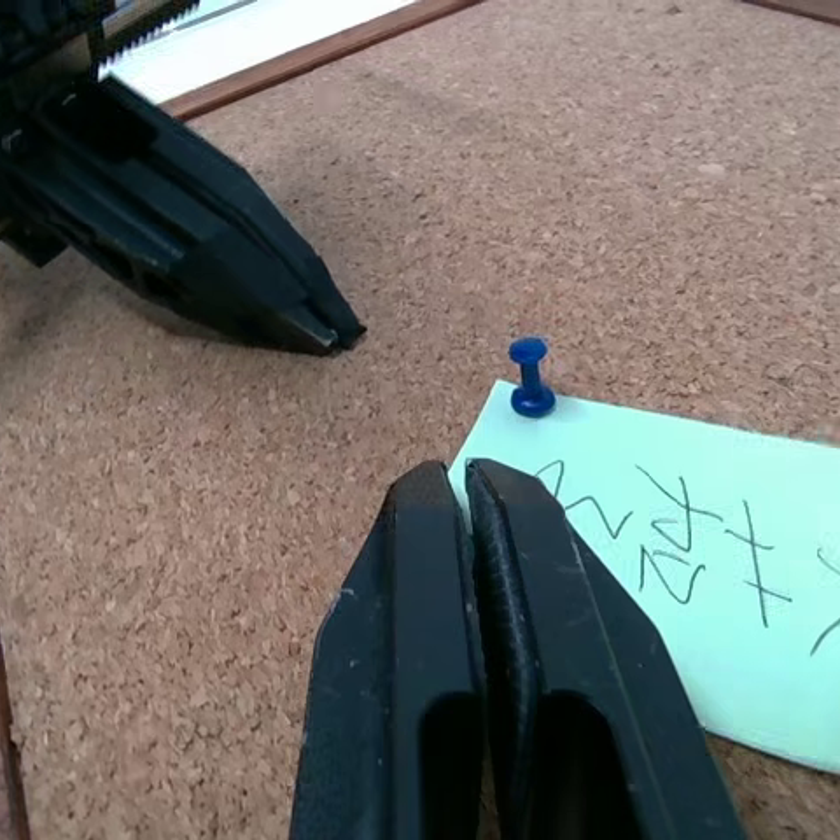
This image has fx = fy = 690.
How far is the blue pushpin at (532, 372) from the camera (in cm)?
12.8
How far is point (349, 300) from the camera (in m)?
0.158
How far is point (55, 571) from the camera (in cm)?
12.2
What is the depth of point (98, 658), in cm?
10.9
